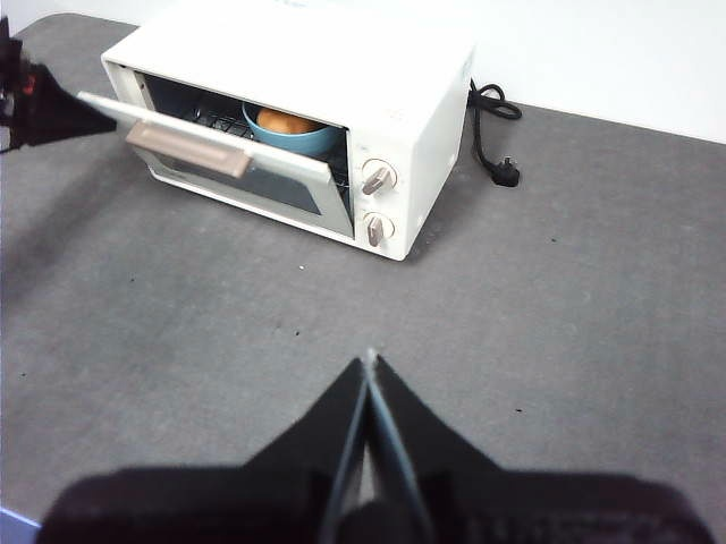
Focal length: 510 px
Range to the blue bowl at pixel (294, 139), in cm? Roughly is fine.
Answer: 53 centimeters.
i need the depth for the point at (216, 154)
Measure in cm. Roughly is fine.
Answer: 51 centimeters.
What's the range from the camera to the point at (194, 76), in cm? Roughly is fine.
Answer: 51 centimeters.
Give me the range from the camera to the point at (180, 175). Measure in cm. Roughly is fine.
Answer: 66 centimeters.
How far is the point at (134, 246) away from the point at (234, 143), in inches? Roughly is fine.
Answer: 9 inches.
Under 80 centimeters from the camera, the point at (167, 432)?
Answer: Yes.
